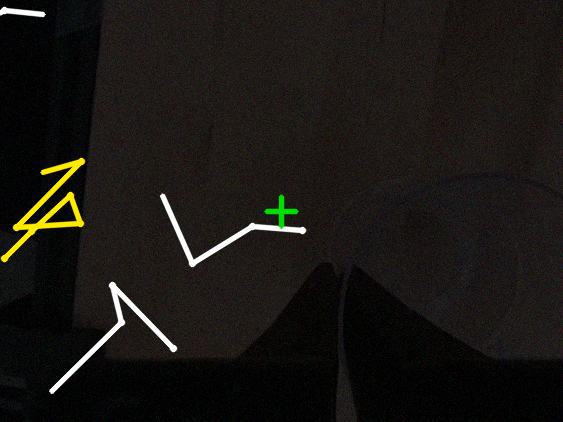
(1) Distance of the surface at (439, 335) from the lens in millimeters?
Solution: 65 mm
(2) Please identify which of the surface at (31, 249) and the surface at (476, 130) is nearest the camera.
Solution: The surface at (476, 130)
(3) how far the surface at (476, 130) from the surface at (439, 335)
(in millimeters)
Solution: 123 mm
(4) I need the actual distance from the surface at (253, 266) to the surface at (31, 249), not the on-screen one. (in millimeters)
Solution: 110 mm
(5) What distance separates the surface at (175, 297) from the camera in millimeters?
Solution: 183 mm
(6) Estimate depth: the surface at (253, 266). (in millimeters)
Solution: 176 mm
